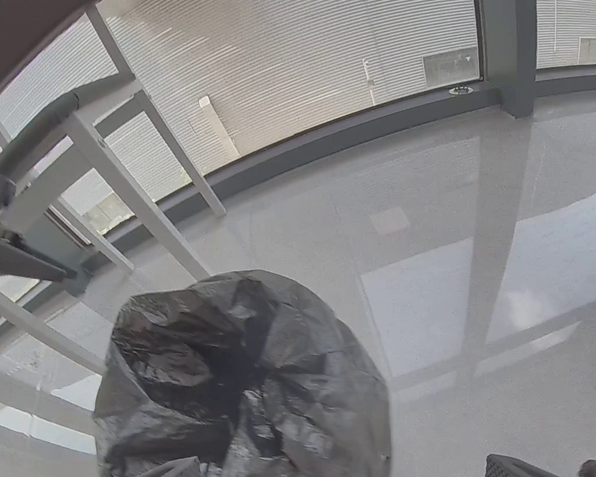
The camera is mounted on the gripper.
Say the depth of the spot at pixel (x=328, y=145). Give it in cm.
82.8 cm.
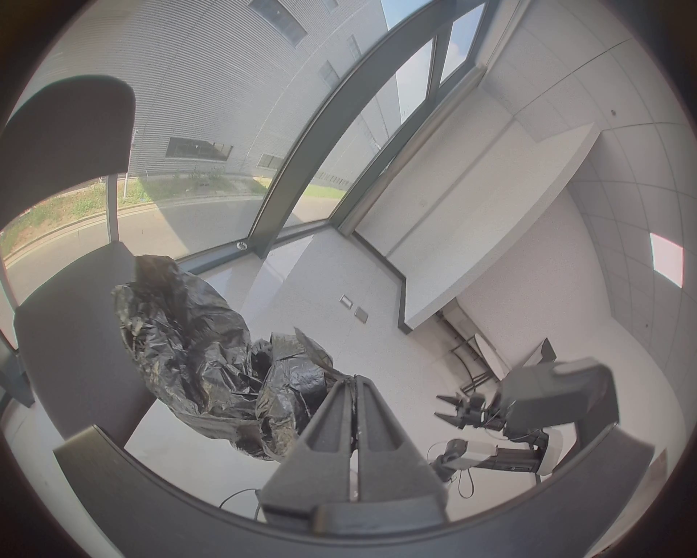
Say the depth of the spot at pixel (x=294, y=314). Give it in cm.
111.9 cm.
